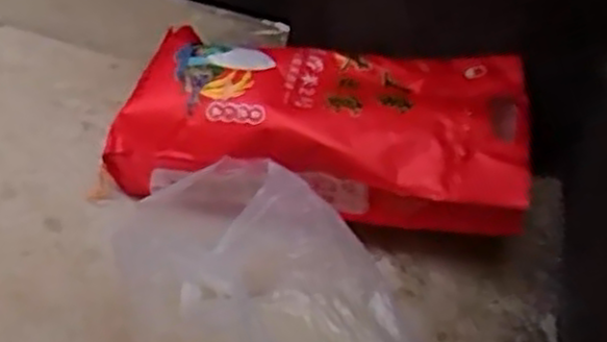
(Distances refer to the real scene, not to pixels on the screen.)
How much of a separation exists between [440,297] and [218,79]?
33.0cm

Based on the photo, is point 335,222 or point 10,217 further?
point 10,217

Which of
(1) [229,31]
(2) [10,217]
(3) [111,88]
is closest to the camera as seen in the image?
(2) [10,217]

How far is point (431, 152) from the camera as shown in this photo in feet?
2.841

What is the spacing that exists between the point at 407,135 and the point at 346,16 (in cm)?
22.6

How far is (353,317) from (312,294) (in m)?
0.037

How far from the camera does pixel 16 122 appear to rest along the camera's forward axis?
3.258 feet

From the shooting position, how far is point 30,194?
0.891 m

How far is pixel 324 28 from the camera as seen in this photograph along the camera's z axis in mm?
1048

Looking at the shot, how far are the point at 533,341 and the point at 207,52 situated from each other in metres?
0.462

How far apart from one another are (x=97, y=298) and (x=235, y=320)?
252mm

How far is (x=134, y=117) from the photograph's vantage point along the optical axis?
88.2 cm

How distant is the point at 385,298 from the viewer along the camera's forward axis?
0.677m

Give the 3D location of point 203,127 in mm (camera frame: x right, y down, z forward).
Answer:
(-104, -45, 854)

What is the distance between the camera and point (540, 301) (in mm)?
936

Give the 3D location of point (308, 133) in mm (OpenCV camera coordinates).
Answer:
(5, -38, 851)

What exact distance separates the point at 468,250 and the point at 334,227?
12.99 inches

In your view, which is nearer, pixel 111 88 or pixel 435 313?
pixel 435 313

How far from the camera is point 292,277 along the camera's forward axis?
2.185 feet

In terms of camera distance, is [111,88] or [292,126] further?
[111,88]

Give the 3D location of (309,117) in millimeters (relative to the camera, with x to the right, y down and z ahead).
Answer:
(6, -56, 859)

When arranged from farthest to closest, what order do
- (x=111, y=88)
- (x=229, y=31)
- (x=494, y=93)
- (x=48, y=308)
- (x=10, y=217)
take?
1. (x=229, y=31)
2. (x=111, y=88)
3. (x=494, y=93)
4. (x=10, y=217)
5. (x=48, y=308)

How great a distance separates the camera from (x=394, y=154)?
86.8 centimetres
